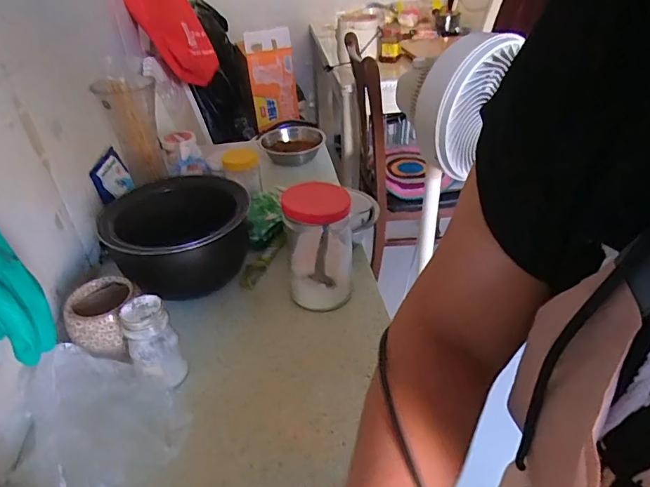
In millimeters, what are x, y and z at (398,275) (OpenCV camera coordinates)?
(322, 141, 1995)

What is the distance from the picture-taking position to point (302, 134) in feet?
3.874

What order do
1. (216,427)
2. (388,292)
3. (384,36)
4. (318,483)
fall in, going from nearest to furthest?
(318,483), (216,427), (384,36), (388,292)

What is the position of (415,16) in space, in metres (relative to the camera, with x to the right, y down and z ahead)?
(0.467, -1.171, 2.338)

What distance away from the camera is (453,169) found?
87.4 cm

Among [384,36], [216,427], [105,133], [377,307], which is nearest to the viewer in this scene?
[216,427]

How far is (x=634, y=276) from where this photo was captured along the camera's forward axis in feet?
0.643

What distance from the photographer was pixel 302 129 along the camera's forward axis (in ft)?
3.879

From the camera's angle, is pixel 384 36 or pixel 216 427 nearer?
pixel 216 427

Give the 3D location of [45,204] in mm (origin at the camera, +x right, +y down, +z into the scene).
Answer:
(-405, -56, 651)

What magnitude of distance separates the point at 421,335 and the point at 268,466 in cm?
27.9

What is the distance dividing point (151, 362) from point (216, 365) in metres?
0.096

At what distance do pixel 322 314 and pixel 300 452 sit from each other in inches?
8.57

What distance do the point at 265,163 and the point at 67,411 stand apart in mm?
690

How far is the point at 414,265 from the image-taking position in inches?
48.58

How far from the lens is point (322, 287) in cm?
67.6

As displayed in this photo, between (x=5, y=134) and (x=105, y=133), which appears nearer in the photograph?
(x=5, y=134)

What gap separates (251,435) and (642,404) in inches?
16.61

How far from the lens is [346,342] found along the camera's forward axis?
2.148 feet

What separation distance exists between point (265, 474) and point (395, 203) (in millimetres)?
1235

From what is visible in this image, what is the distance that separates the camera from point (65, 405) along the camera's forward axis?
0.502 m

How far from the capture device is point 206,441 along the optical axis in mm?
518

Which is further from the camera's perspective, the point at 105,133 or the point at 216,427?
the point at 105,133
